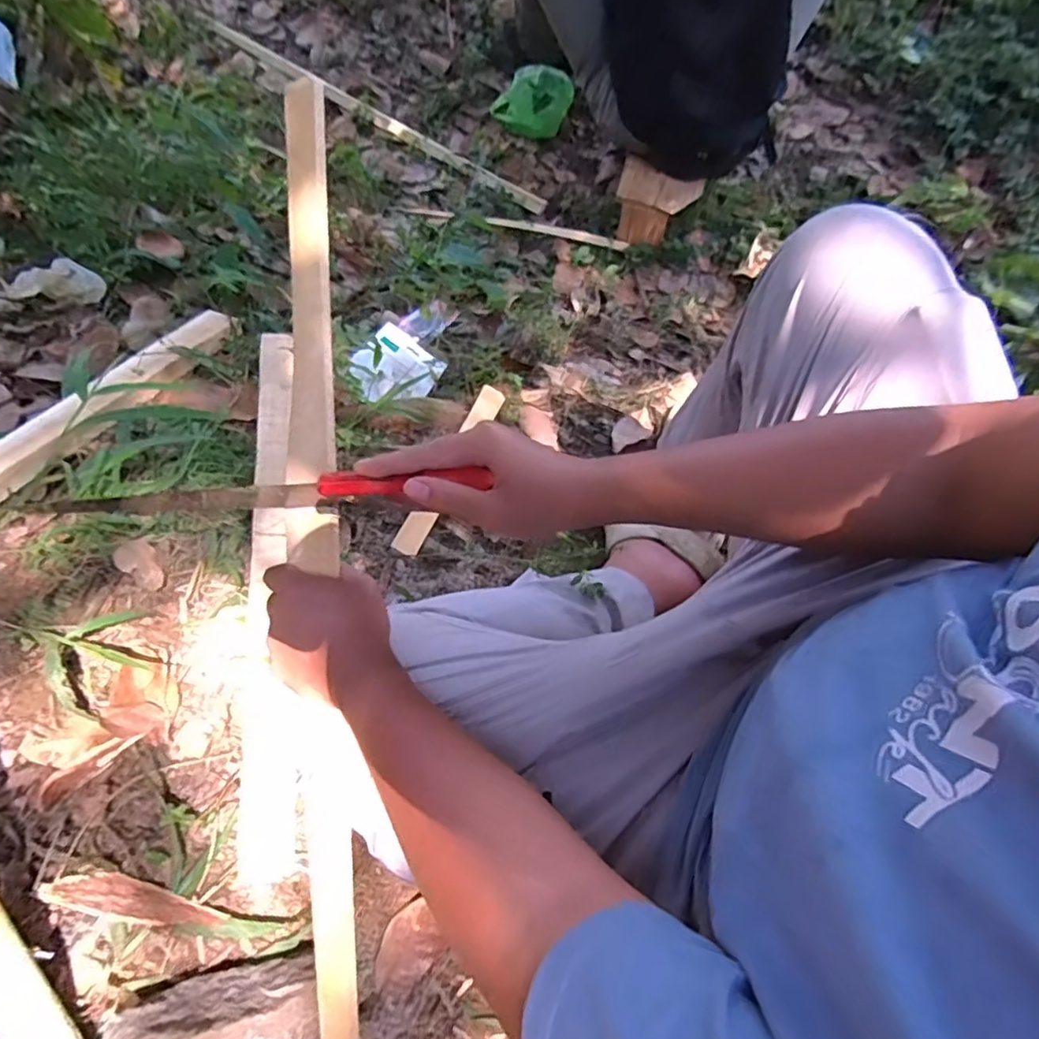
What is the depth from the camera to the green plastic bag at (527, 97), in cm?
163.0
